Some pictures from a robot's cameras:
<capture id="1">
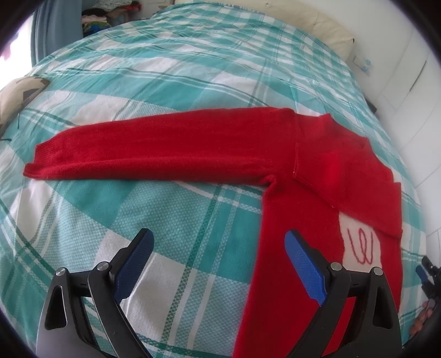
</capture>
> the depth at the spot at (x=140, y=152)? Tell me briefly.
Estimated at 0.173 m.
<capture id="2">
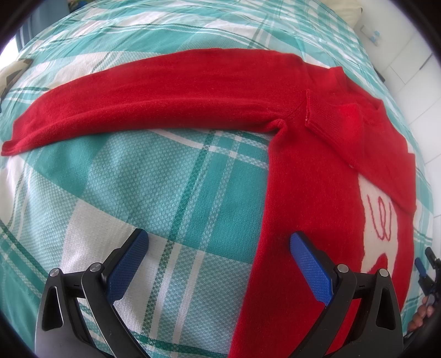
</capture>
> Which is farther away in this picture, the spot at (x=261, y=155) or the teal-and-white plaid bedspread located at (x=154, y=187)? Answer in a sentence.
The spot at (x=261, y=155) is more distant.
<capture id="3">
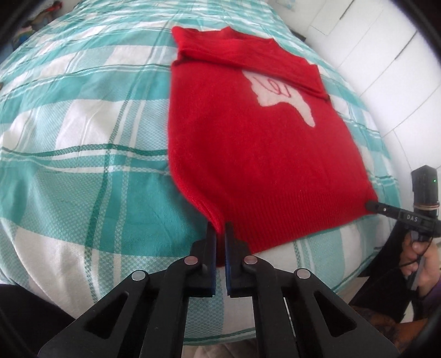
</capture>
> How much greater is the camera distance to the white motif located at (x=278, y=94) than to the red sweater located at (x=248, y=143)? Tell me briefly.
Close to 0.067 m.
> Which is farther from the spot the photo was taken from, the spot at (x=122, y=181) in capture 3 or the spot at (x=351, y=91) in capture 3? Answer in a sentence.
That would be the spot at (x=351, y=91) in capture 3.
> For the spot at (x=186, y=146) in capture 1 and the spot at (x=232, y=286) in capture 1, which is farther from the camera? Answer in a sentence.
The more distant is the spot at (x=186, y=146) in capture 1.
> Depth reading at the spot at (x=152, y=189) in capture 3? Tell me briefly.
Depth: 0.126 m.
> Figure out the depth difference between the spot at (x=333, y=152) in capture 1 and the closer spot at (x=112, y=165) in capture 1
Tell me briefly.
0.070 m, approximately.
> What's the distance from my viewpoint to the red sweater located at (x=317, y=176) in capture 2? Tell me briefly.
0.125 m from the camera.
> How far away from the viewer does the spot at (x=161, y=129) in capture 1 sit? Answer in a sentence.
It's 0.193 m away.
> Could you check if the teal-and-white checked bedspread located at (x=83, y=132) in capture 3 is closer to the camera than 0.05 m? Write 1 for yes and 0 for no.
0
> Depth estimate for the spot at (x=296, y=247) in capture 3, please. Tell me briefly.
0.146 m, roughly.
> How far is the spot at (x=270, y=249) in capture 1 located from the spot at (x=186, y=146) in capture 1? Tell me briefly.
About 0.141 m, straight-line.
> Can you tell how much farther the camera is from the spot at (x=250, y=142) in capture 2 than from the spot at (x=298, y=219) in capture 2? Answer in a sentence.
It's 0.024 m deeper.
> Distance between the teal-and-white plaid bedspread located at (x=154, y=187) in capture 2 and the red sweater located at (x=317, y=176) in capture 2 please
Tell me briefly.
About 0.126 m, straight-line.
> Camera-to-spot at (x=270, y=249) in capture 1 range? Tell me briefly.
Looks like 0.143 m.
